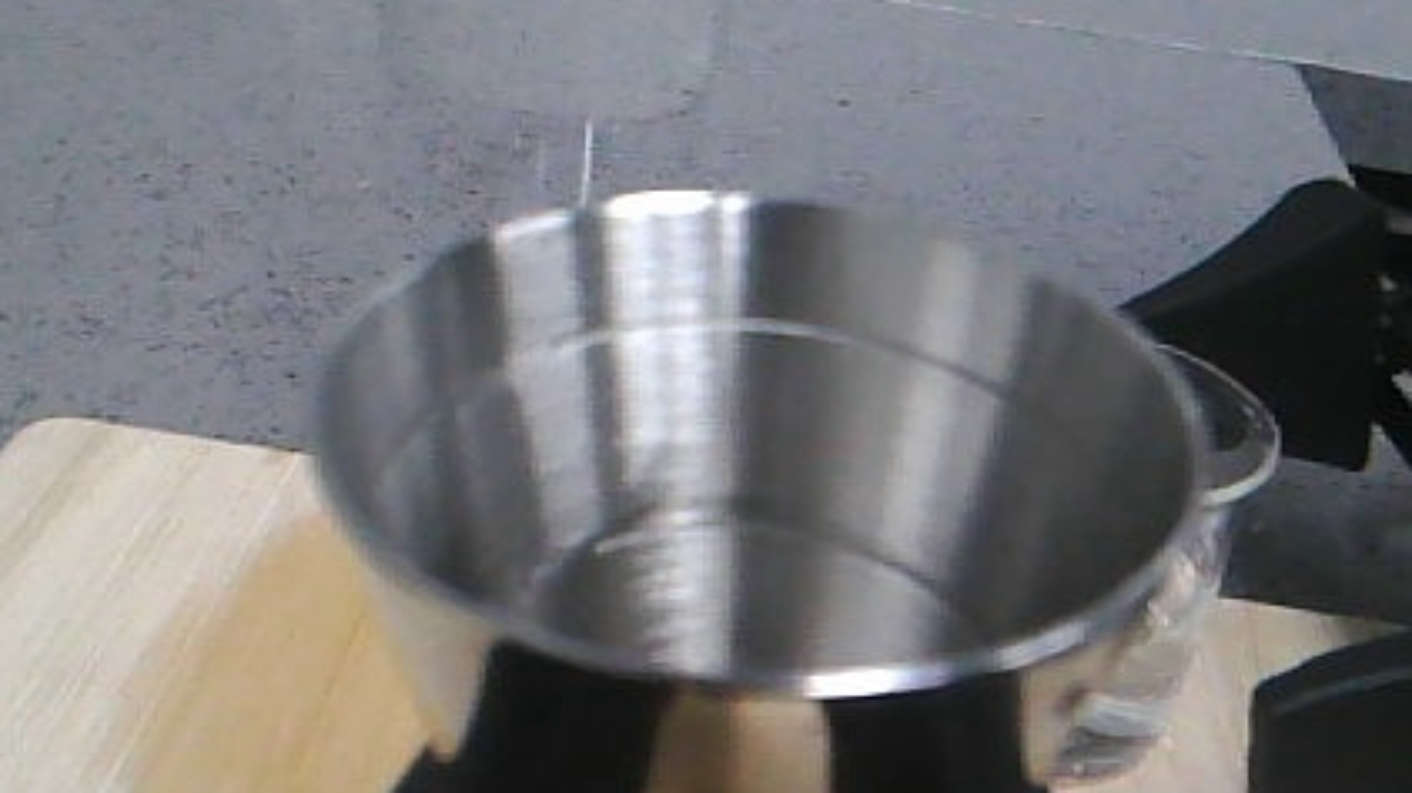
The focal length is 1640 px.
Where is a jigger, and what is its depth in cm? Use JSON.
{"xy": [757, 513], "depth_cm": 11.4}
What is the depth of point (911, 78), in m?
0.604
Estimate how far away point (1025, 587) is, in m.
0.103
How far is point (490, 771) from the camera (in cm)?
8.3
